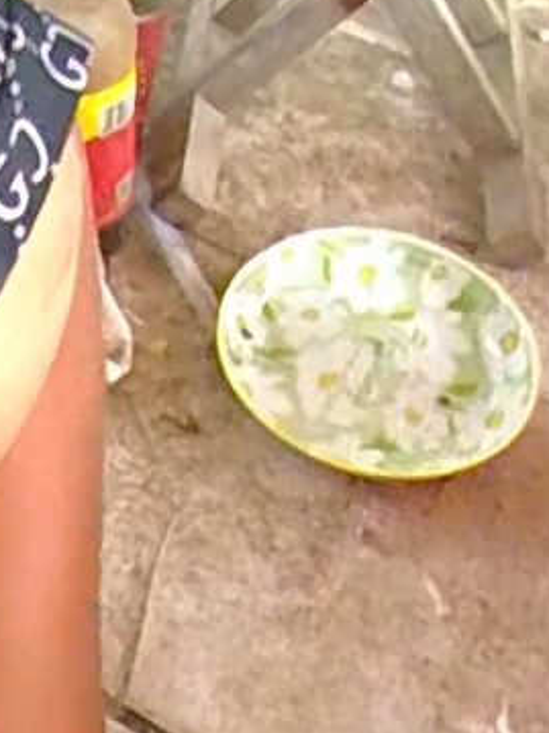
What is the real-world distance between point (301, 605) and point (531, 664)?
0.362 feet

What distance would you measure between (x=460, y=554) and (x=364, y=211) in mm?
269

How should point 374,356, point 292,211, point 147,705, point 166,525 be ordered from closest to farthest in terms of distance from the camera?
point 147,705 < point 166,525 < point 374,356 < point 292,211

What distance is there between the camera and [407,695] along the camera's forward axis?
595 millimetres

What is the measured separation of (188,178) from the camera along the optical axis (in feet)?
2.603

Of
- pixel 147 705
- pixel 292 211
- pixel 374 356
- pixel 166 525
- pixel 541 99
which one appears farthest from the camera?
pixel 541 99

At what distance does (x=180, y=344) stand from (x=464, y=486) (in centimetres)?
17.5

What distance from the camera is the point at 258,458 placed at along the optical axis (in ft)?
2.167

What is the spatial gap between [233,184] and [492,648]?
33.9cm

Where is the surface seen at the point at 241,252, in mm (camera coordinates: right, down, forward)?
(-20, -72, 765)

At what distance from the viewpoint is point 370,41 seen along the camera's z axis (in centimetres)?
91.9

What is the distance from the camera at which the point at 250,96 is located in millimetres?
840

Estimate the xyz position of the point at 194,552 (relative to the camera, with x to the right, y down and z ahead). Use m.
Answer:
(-0.041, 0.093, 0.630)

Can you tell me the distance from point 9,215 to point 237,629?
45.6 cm

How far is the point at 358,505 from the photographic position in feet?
2.133

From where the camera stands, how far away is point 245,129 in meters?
0.847

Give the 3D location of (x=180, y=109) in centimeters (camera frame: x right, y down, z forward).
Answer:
(-6.5, -18.0, 83.2)

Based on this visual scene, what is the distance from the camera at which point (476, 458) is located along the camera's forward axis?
66.7cm

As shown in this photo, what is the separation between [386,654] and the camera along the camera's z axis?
0.605 metres

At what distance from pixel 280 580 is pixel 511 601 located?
0.112 meters

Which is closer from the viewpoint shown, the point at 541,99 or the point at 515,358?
the point at 515,358

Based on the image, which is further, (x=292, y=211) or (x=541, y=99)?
(x=541, y=99)

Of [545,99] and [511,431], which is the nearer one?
[511,431]
